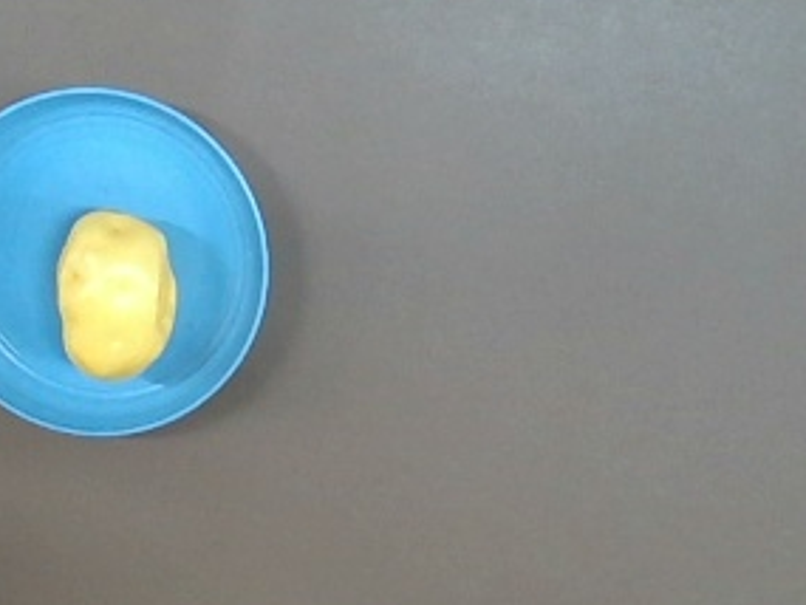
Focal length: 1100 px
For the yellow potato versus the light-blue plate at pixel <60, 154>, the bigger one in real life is the light-blue plate.
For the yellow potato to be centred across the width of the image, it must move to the right.
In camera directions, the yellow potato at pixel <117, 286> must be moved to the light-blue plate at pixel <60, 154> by 3.8 cm to the left, 7.5 cm up and 4.0 cm forward.
